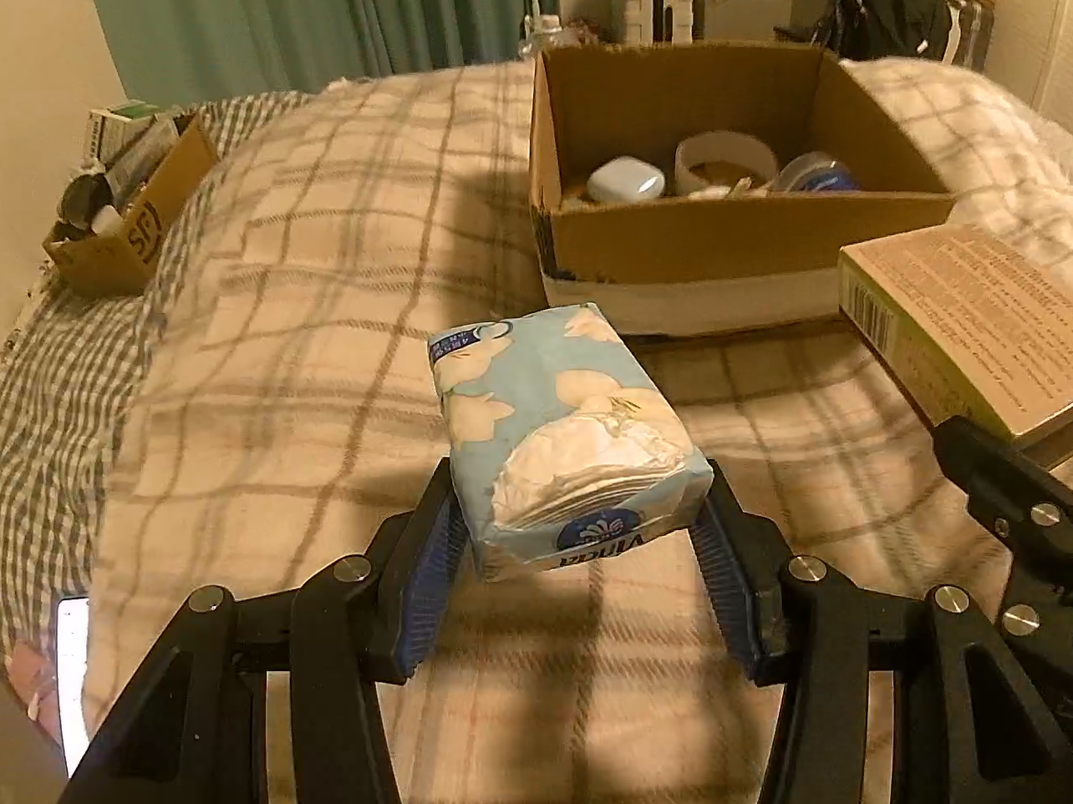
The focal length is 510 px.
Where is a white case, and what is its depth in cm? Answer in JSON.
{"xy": [625, 181], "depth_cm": 34.5}
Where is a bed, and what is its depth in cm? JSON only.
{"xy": [306, 286], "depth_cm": 25.3}
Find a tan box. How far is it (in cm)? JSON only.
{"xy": [989, 330], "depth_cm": 11.4}
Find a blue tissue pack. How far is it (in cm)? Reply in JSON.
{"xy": [553, 429], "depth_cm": 10.1}
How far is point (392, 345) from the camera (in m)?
0.225
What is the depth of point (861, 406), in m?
0.249
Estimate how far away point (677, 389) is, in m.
0.278
